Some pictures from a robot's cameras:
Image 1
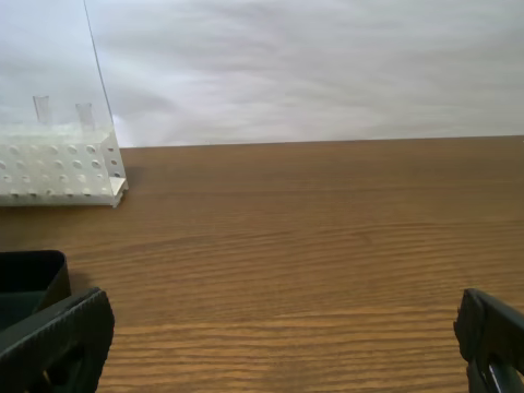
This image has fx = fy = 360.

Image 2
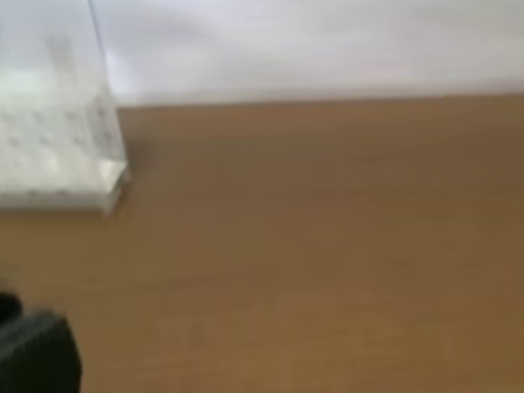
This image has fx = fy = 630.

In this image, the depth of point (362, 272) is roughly 40 cm.
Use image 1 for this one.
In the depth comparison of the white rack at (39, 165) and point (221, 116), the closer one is the white rack at (39, 165).
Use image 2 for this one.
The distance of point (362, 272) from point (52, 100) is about 24 cm.
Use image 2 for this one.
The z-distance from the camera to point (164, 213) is 48 cm.
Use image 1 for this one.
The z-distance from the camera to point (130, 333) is 30 cm.
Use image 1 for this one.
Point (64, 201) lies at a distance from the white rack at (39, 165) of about 5 cm.
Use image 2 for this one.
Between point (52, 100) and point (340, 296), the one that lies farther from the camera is point (52, 100).
